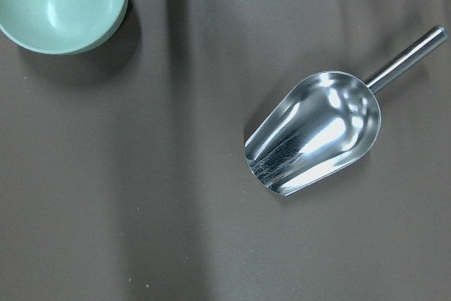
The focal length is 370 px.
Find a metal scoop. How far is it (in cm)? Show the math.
Pixel: (322, 127)
Edges: (333, 71), (370, 145)
Apparent size = sqrt((370 - 333)**2 + (145 - 71)**2) = 83 px
Real size ~ 8.5 cm
Distance = focal length * real size / apparent size = 370 * 8.5 / 83 = 37.9 cm
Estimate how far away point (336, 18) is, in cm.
41.9
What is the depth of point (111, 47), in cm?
41.0
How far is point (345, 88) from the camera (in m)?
0.379
